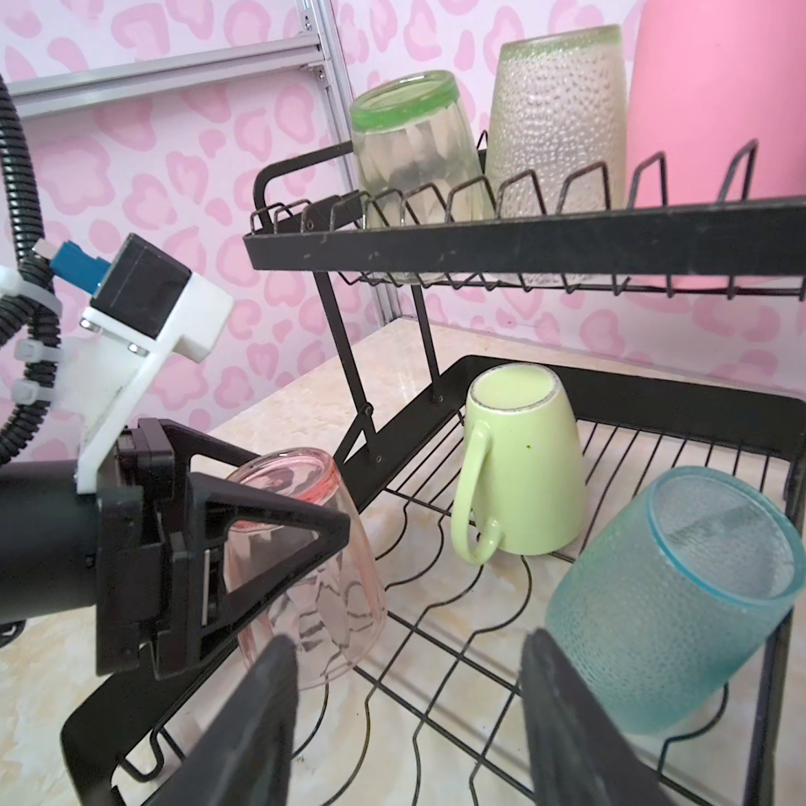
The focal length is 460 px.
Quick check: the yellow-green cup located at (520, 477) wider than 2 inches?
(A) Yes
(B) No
(A)
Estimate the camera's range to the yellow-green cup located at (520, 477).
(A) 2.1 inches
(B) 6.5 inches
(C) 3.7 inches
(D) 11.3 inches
(D)
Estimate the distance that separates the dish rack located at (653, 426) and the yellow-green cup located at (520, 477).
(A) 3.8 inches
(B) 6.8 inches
(B)
